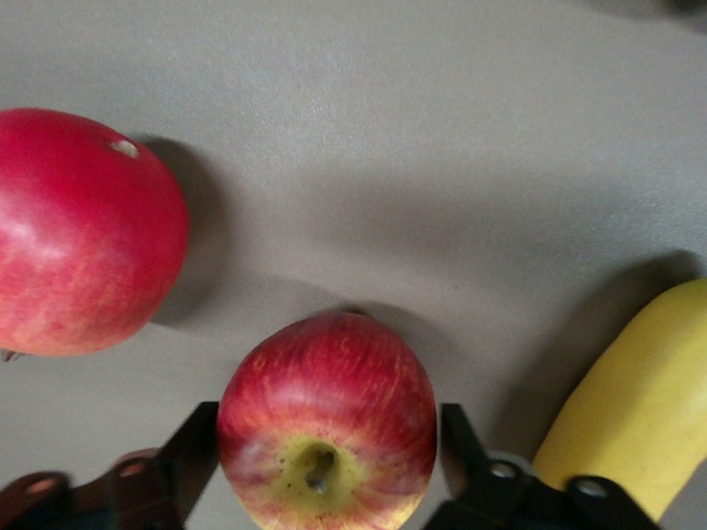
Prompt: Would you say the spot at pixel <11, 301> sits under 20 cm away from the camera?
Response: Yes

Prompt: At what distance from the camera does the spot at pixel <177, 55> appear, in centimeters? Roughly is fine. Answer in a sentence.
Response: The distance between the lens and the spot at pixel <177, 55> is 16 cm.

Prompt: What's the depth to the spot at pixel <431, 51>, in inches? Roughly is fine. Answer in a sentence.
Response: In camera coordinates, the spot at pixel <431, 51> has a depth of 6 in.

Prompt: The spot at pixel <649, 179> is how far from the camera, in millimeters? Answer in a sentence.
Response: Relative to the camera, the spot at pixel <649, 179> sits at a depth of 153 mm.

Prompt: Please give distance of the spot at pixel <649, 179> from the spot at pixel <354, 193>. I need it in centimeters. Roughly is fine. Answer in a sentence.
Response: The segment joining the spot at pixel <649, 179> and the spot at pixel <354, 193> has a length of 11 cm.

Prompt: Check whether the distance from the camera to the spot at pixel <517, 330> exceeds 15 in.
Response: No

